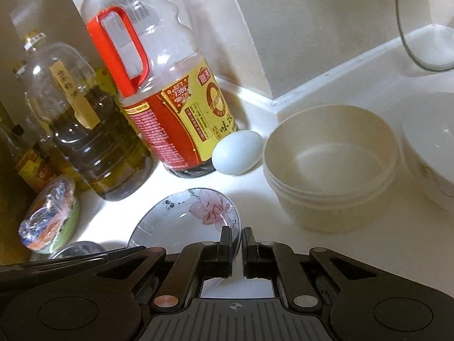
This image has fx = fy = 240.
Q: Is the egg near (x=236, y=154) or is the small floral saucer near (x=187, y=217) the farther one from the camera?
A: the egg
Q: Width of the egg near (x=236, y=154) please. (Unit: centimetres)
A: Looks like 4.3 centimetres.
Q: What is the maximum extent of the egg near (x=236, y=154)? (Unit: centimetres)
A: 6.1 centimetres.
